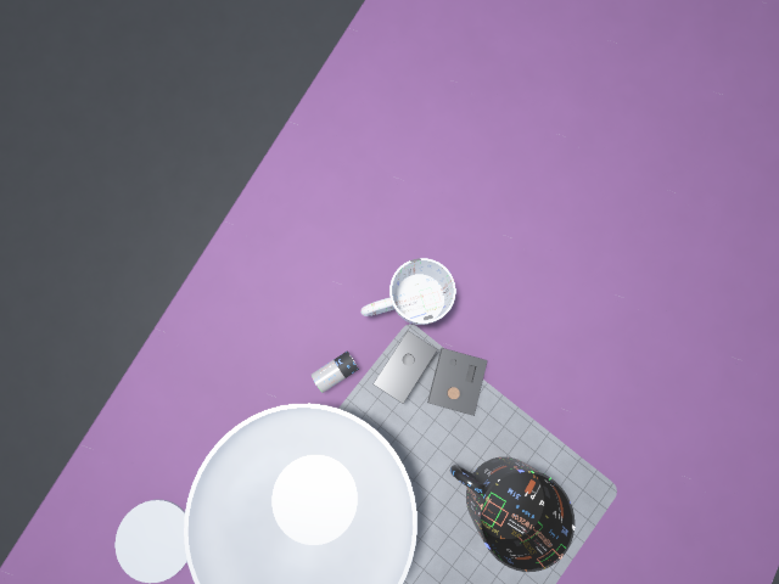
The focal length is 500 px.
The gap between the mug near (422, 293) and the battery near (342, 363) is 0.05 m.
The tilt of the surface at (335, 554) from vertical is 53 degrees.
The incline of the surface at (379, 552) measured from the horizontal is 51 degrees.
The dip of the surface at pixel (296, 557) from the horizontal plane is 37 degrees.
